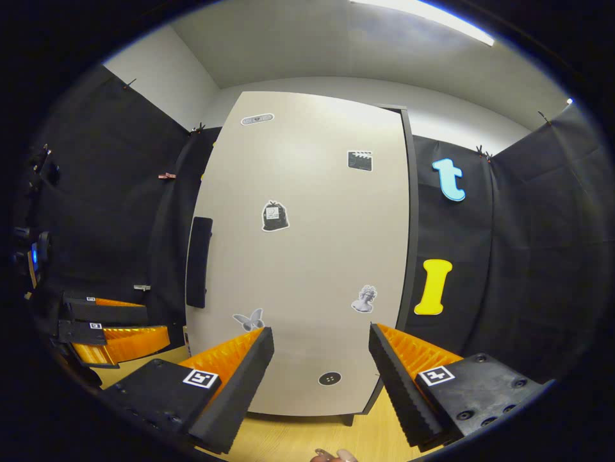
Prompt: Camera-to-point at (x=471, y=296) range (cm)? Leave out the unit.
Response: 80.7

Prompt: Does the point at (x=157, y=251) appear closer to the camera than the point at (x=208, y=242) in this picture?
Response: No

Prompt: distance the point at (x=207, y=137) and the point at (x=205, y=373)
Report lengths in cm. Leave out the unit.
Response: 152.4

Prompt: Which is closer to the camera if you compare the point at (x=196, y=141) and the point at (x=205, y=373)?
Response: point at (x=205, y=373)

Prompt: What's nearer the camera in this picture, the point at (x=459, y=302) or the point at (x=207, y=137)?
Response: point at (x=459, y=302)

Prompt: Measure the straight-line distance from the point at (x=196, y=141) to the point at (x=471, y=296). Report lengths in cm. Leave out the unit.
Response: 207.3

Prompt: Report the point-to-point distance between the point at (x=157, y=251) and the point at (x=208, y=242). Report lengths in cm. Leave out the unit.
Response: 99.6

